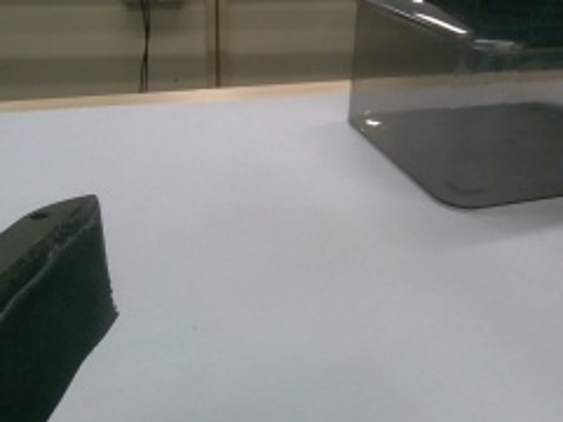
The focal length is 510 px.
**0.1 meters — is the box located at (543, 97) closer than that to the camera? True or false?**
false

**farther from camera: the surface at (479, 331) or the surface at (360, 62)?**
Of the surface at (479, 331) and the surface at (360, 62), the more distant from the viewpoint is the surface at (360, 62).

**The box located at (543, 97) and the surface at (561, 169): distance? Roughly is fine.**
The real-world distance between the box located at (543, 97) and the surface at (561, 169) is approximately 0.06 meters.

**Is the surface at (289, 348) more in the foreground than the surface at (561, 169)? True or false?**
true

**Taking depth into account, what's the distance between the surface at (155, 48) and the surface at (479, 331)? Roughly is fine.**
The segment joining the surface at (155, 48) and the surface at (479, 331) has a length of 1.40 meters.

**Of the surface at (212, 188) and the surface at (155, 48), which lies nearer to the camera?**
Of the two, the surface at (212, 188) and the surface at (155, 48), the one nearest the camera is the surface at (212, 188).

